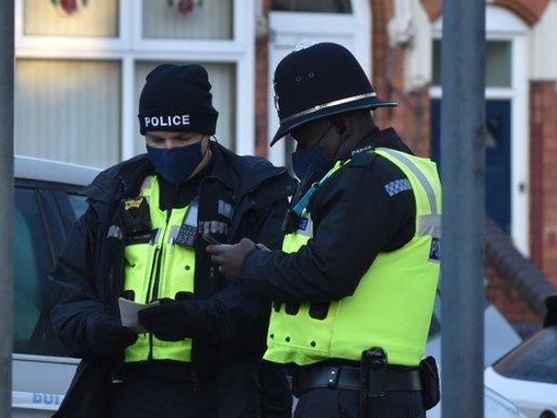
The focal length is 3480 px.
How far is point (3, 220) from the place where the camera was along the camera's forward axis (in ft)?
24.0

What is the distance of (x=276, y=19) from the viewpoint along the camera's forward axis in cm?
2992

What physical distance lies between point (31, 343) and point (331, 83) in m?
2.36

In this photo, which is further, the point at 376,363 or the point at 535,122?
the point at 535,122

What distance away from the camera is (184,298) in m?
9.26

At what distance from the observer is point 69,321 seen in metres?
9.14

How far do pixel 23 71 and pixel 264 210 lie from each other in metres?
18.6

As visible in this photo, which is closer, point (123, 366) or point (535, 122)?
point (123, 366)

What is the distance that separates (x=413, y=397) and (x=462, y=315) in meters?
0.54

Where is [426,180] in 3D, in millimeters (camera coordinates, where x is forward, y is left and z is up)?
(8916, -378, 74)

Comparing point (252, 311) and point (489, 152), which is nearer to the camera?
point (252, 311)

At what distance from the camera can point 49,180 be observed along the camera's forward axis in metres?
11.4

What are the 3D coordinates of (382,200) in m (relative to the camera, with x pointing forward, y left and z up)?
(8.64, -0.26, 0.02)

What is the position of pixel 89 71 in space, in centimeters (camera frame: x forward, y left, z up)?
(2841, 154, 112)

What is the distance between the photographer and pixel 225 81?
2904 cm

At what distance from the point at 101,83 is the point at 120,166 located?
1897 cm

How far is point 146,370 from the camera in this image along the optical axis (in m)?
9.22

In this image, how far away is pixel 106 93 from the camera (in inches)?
1125

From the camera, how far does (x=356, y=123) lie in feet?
29.7

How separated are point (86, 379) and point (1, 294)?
194cm

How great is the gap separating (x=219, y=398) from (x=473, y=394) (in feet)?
3.78
